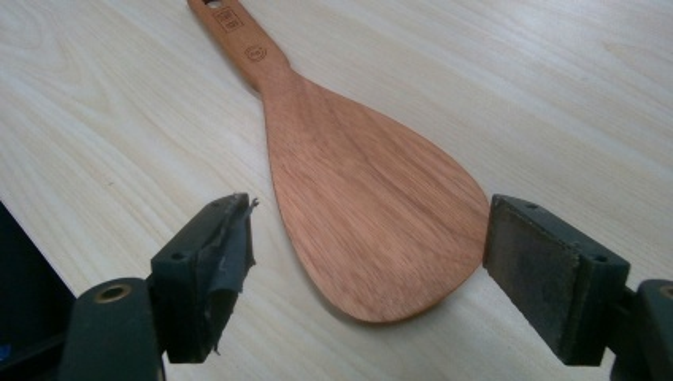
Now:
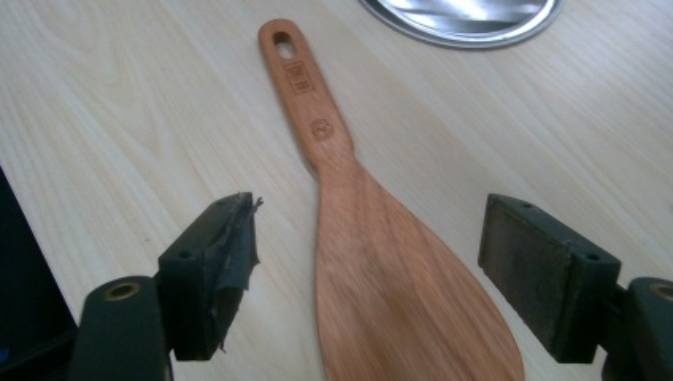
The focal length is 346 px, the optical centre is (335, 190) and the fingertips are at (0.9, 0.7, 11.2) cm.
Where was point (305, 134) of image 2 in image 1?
[241, 60]
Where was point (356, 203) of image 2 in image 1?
[298, 104]
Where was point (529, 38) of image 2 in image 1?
out of view
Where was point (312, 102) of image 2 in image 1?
[243, 35]
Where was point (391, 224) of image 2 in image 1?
[335, 113]
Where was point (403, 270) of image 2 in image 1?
[355, 147]
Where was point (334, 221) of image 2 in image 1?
[280, 123]
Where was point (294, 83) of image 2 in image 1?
[224, 24]
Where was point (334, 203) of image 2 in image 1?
[277, 109]
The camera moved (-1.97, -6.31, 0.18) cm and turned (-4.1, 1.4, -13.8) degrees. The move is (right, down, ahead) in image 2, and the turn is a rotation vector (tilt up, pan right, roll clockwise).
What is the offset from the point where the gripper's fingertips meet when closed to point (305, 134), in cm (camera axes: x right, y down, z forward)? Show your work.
Match in image 1: (241, 60)
Lens distortion: small
Corrected for the turn = (241, 60) rotated by (4.1, -1.4, 13.8) degrees = (267, 10)
Shift in y = 10 - 134 = -124 px
Pixels from centre = 10 - 190 = -180 px
Depth = (focal length * move down - pixels from centre * move ahead) / shift = (346 * (-6.31) - (-180) * 0.18) / (-124) = (-2183.26 - (-32.4)) / (-124) = -2150.86 / (-124) = 17.3 cm
Right of the camera = (x - centre x) * depth / focal length = (305 - 335) * 17.3 / 346 = -1.5 cm
Down from the camera = (y - centre y) * depth / focal length = (134 - 190) * 17.3 / 346 = -2.8 cm
From the fingertips = (right, down, depth) - fingertips = (-1.5, -2.8, 17.3) - (0.9, 0.7, 11.2) = (-2.4, -3.5, 6.1) cm
Between the fingers? no
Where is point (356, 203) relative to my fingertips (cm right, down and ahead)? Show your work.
Match in image 1: (298, 104)
Lens distortion: small
Corrected for the turn = (298, 104) rotated by (4.1, -1.4, 13.8) degrees = (314, 70)
Shift in y = 70 - 203 = -133 px
Pixels from centre = 70 - 190 = -120 px
Depth = (focal length * move down - pixels from centre * move ahead) / shift = (346 * (-6.31) - (-120) * 0.18) / (-133) = (-2183.26 - (-21.6)) / (-133) = -2161.66 / (-133) = 16.3 cm
Right of the camera = (x - centre x) * depth / focal length = (356 - 335) * 16.3 / 346 = 1.0 cm
Down from the camera = (y - centre y) * depth / focal length = (203 - 190) * 16.3 / 346 = 0.6 cm
From the fingertips = (right, down, depth) - fingertips = (1.0, 0.6, 16.3) - (0.9, 0.7, 11.2) = (0.1, -0.1, 5.1) cm
Between the fingers? no
